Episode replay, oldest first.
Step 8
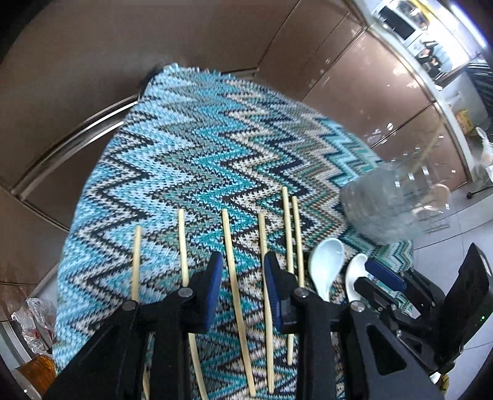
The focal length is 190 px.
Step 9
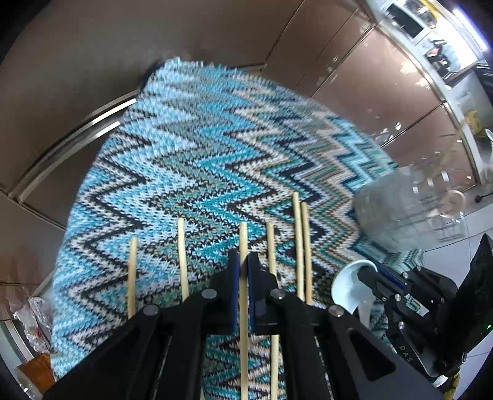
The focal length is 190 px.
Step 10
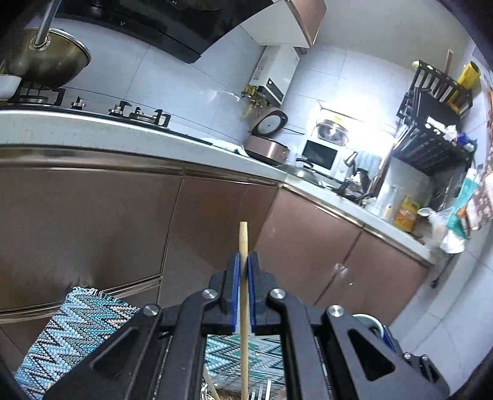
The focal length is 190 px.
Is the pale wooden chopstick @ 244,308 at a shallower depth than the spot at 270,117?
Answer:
Yes
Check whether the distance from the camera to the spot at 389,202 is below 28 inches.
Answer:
No
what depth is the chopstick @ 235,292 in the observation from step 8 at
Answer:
Approx. 6.0 inches
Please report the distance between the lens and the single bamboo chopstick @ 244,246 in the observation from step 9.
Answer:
Approx. 5.4 inches
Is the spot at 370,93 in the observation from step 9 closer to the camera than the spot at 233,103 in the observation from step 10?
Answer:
Yes
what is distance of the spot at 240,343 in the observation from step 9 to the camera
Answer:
Approx. 4.7 inches
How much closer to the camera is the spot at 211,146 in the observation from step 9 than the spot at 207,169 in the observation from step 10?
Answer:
11.4 inches
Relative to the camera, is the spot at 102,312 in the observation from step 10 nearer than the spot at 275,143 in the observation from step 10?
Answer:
Yes
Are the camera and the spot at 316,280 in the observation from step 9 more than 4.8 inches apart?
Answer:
Yes
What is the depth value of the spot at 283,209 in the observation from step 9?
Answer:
Approx. 7.1 inches
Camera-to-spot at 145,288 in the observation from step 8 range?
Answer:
Approx. 5.0 inches
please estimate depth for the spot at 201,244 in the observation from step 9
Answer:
Approx. 5.7 inches
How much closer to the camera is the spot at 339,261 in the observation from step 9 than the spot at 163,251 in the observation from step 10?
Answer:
11.2 inches
